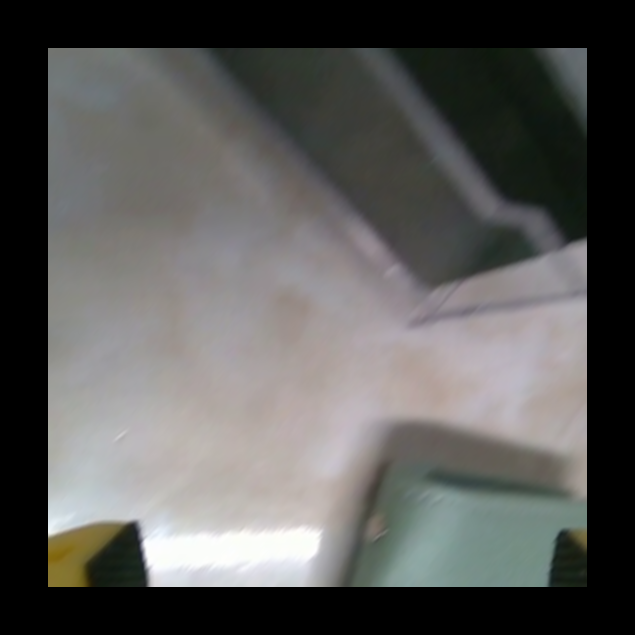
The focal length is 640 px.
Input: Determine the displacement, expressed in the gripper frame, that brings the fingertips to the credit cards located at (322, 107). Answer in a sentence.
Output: I'd say 0.005 metres left, 0.056 metres up and 0.055 metres forward.
